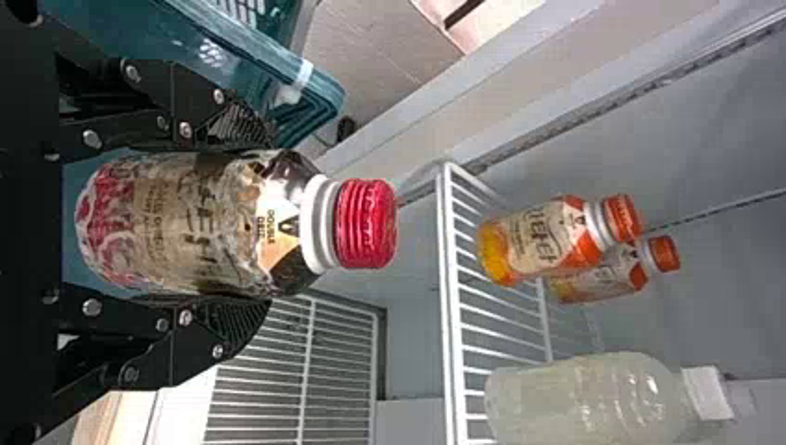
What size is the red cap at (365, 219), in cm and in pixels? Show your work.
Physical size ≈ 3.7 cm
Edges: (365, 178), (365, 267)
Size in the image = 267 − 178 = 89 px
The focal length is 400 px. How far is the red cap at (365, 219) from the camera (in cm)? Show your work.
Depth = focal length × physical size ÷ size in the image = 400 × 3.7 ÷ 89 = 16.6 cm
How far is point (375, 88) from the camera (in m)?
1.151
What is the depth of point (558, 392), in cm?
28.4
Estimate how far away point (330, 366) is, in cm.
75.8
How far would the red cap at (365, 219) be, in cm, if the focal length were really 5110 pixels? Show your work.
Depth = focal length × physical size ÷ size in the image = 5110 × 3.7 ÷ 89 = 212.4 cm
